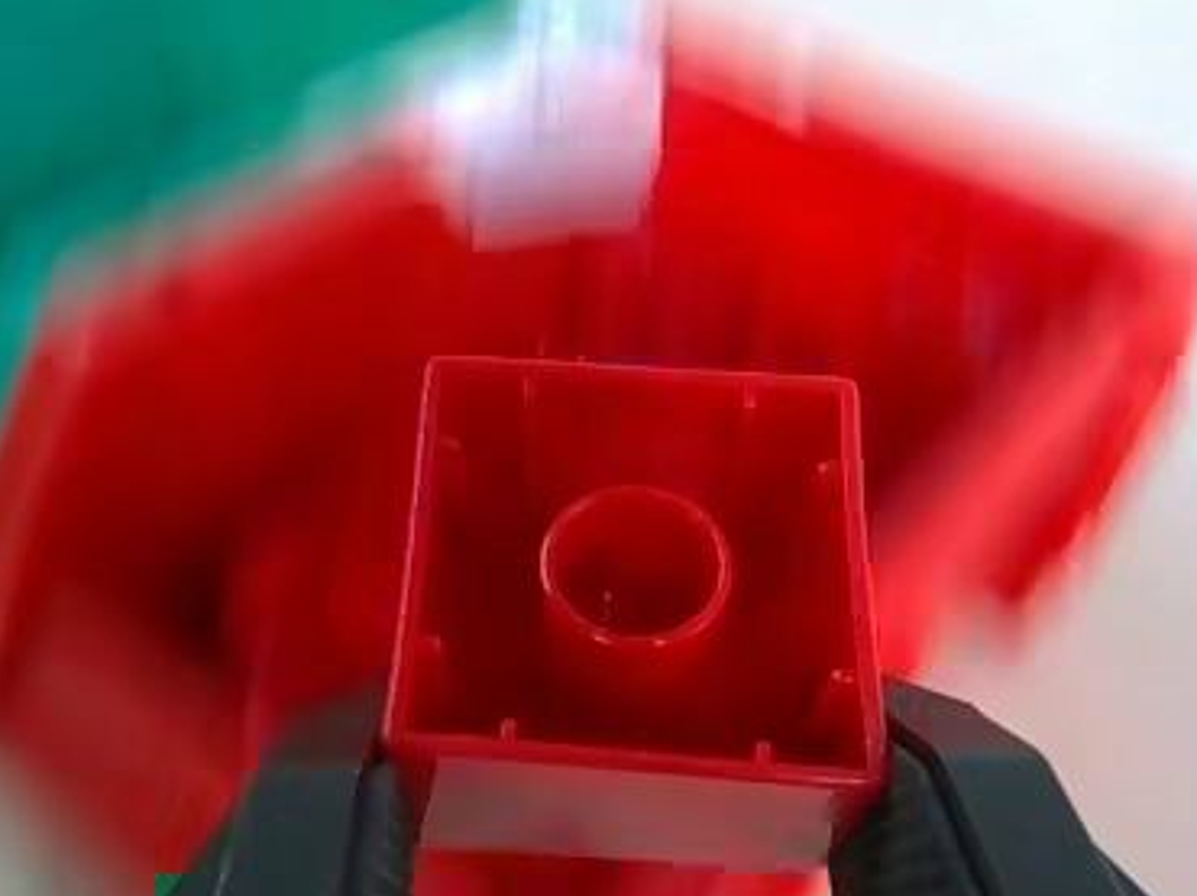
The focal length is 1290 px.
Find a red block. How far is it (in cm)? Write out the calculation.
Location: (638, 661)
Edges: (626, 859), (655, 371)
Apparent span = √((655 - 626)² + (859 - 371)²) = 489 px
Actual span ≈ 3.6 cm
Distance = focal length × actual span / apparent span = 1290 × 3.6 / 489 = 9.5 cm
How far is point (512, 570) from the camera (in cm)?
10.0
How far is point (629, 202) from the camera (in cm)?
24.4
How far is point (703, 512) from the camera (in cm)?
9.2
